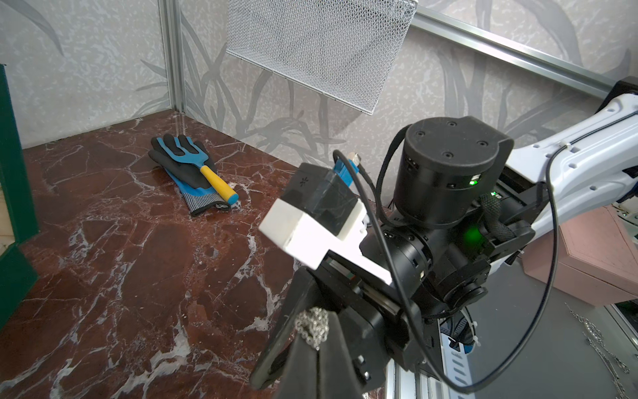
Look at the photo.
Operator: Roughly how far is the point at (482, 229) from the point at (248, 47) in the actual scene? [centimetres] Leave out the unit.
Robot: 60
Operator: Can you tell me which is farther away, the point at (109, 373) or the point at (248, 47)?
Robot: point at (248, 47)
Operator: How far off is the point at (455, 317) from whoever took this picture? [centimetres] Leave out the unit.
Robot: 40
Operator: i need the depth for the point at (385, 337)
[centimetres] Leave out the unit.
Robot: 15
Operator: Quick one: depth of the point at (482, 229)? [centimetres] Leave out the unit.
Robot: 20
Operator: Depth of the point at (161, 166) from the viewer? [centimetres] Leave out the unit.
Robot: 48
